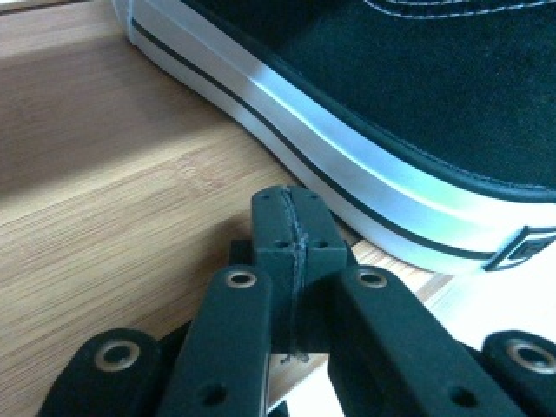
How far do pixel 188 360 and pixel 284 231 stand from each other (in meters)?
0.040

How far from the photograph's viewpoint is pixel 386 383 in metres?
0.056

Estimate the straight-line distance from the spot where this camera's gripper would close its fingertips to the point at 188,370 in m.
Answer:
0.065

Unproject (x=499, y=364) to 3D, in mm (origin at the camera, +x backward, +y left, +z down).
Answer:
(-58, -32, 23)

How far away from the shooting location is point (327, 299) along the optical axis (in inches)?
3.24

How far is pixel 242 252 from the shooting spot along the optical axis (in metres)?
0.091

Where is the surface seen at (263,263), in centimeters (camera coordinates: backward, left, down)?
(-8.0, 0.3, 1.2)

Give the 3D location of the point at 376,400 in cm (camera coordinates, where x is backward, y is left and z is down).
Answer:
(-6.2, -1.6, 3.1)

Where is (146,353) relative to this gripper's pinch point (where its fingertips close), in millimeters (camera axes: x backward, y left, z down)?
(59, 20, 14)

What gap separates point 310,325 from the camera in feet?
0.273

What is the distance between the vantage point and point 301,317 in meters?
0.083

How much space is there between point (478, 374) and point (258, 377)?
0.030m

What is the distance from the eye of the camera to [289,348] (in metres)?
0.083

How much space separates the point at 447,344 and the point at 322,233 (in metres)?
0.036

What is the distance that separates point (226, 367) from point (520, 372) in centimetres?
4.1

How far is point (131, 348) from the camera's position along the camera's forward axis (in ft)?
0.189

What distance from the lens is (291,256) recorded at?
0.263 ft

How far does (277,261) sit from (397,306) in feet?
0.083

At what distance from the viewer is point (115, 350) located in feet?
0.184
